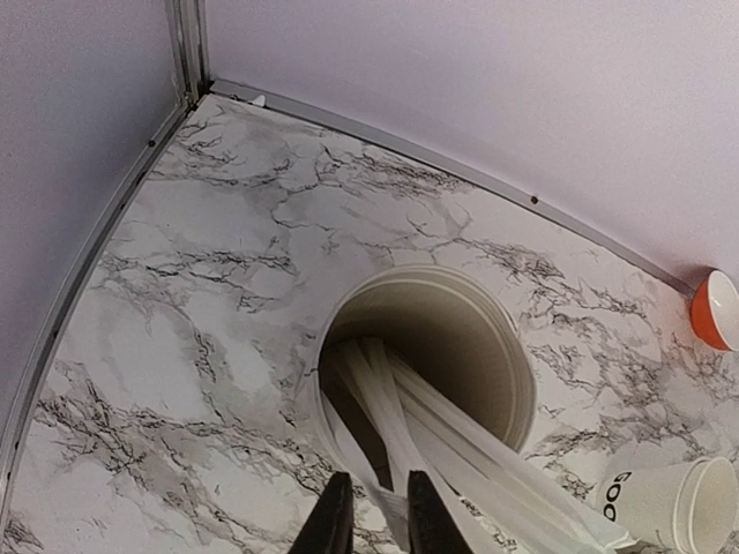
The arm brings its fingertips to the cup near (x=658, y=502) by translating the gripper 232 mm to the right, 172 mm down and 71 mm forward.
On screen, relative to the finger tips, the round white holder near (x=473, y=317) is higher.
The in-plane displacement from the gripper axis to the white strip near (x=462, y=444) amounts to 37 mm to the right and 44 mm down.
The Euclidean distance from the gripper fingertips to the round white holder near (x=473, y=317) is 119 mm.
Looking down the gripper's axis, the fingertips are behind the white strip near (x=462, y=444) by 53 mm.
